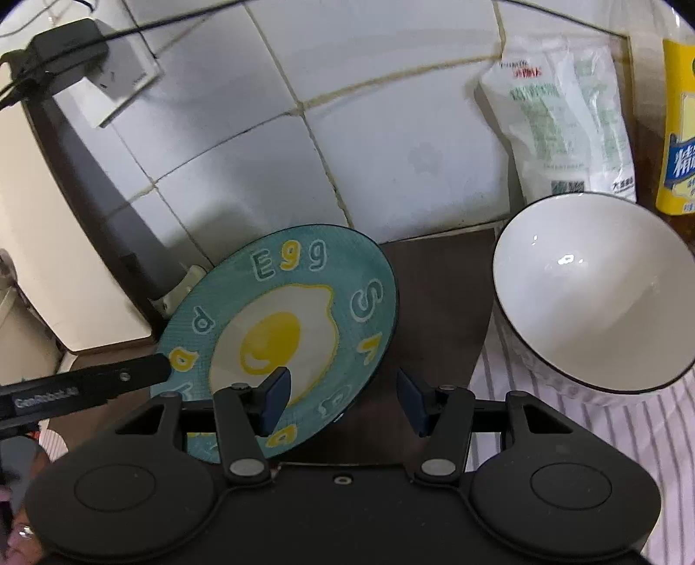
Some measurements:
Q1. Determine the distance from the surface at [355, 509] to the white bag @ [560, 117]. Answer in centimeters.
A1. 22.4

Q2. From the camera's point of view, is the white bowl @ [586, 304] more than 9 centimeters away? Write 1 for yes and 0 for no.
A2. 1

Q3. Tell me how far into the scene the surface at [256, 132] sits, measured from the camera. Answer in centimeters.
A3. 21.0

